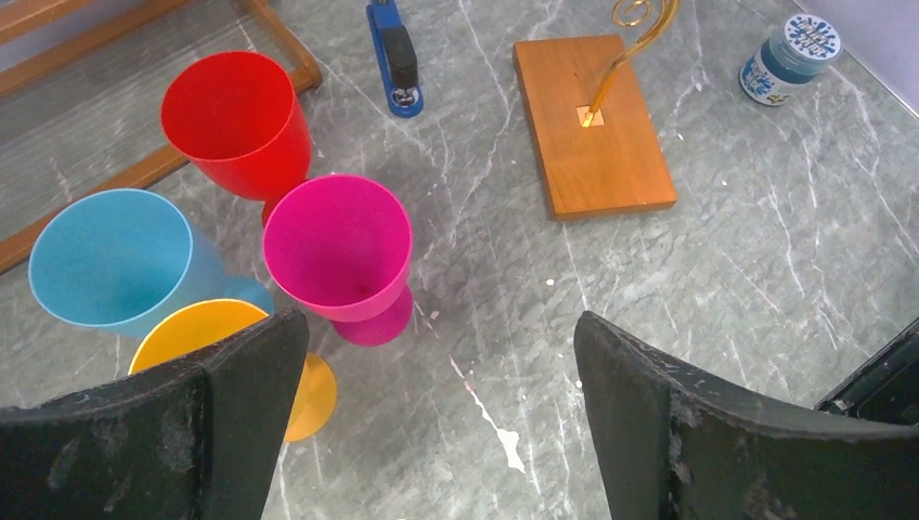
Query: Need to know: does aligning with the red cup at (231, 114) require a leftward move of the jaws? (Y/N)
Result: Y
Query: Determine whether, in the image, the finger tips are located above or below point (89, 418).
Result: above
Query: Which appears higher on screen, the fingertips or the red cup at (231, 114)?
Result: the red cup at (231, 114)
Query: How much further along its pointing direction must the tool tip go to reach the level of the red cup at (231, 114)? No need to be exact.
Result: 0.21 metres
